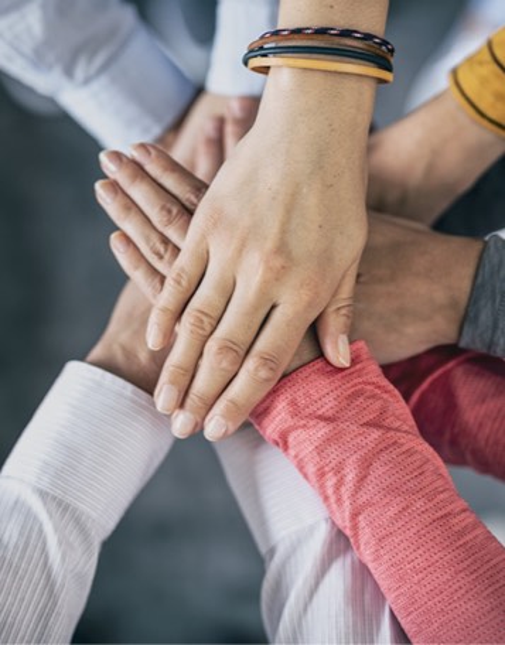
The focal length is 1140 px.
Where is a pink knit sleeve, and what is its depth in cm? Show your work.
Location: (457, 403)
Opposite edges: (423, 355), (502, 477)
Span in the image = √((502 − 423)² + (477 − 355)²) = 145 px
Physical span ≈ 7.6 cm
Depth = focal length × physical span ÷ span in the image = 1140 × 7.6 ÷ 145 = 59.8 cm
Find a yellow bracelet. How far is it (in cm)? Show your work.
Location: (318, 65)
Opposite edges: (249, 61), (392, 74)
Span in the image = √((392 − 249)² + (74 − 61)²) = 144 px
Physical span ≈ 6.8 cm
Depth = focal length × physical span ÷ span in the image = 1140 × 6.8 ÷ 144 = 53.8 cm
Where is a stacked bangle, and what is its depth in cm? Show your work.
Location: (323, 51)
Opposite edges: (248, 48), (392, 55)
Span in the image = √((392 − 248)² + (55 − 48)²) = 144 px
Physical span ≈ 6.7 cm
Depth = focal length × physical span ÷ span in the image = 1140 × 6.7 ÷ 144 = 53.0 cm
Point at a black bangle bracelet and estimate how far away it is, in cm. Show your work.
Location: (320, 51)
Opposite edges: (248, 51), (389, 61)
Span in the image = √((389 − 248)² + (61 − 51)²) = 141 px
Physical span ≈ 6.6 cm
Depth = focal length × physical span ÷ span in the image = 1140 × 6.6 ÷ 141 = 53.4 cm
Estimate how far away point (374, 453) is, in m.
0.522
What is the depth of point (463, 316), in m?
0.589
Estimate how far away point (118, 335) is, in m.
0.624
